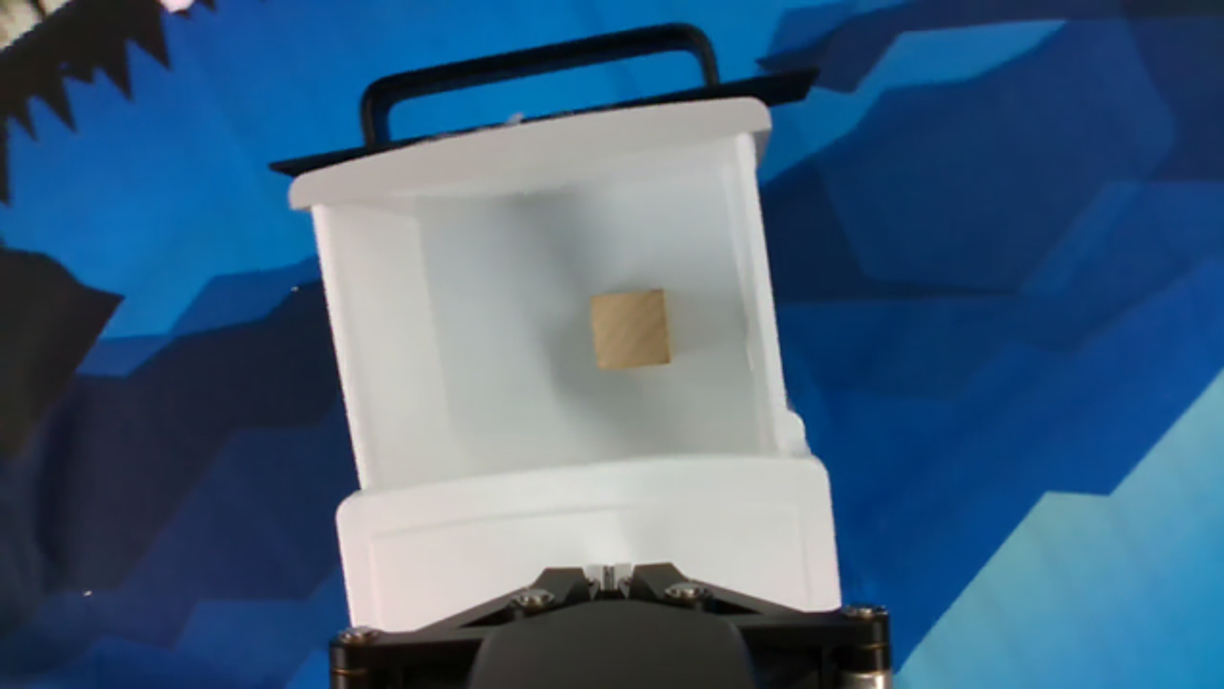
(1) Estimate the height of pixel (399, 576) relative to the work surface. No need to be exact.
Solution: about 20 cm
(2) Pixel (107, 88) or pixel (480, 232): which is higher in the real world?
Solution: pixel (480, 232)
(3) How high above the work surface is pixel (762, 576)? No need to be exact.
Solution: about 20 cm
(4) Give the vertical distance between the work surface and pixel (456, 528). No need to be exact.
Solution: about 20 cm
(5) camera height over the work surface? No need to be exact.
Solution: about 48 cm
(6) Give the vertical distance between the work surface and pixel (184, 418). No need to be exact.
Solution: about 0 cm
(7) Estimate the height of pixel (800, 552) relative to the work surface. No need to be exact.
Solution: about 20 cm
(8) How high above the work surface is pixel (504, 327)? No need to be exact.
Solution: about 11 cm
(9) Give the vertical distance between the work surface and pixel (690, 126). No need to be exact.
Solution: about 19 cm
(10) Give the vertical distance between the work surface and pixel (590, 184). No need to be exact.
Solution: about 11 cm
